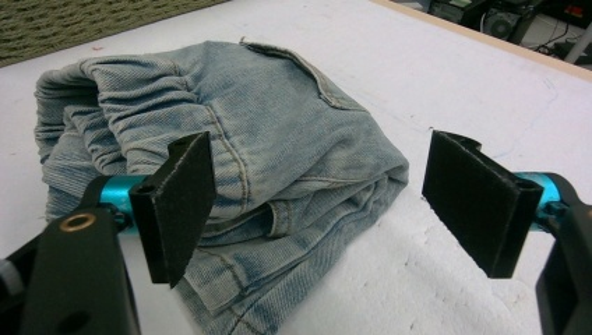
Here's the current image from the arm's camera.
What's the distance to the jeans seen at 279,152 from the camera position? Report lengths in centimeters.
15 cm.

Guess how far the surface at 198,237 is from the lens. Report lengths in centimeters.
9 cm.

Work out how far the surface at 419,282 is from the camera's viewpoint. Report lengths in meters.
0.17 m.

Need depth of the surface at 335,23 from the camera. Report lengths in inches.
16 in.

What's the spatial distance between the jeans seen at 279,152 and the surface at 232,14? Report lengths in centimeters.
34 cm.

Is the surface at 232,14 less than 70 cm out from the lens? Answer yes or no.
Yes.

